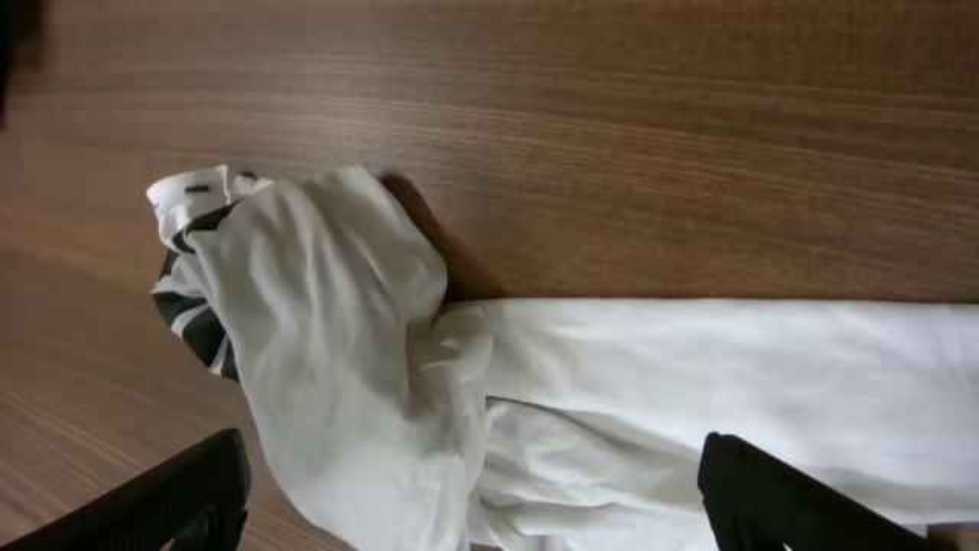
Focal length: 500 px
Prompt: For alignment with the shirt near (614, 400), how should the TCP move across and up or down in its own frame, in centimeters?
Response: Move the gripper 6.3 centimetres right and 8.6 centimetres down.

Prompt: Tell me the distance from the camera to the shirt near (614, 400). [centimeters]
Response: Its depth is about 24.3 centimetres.

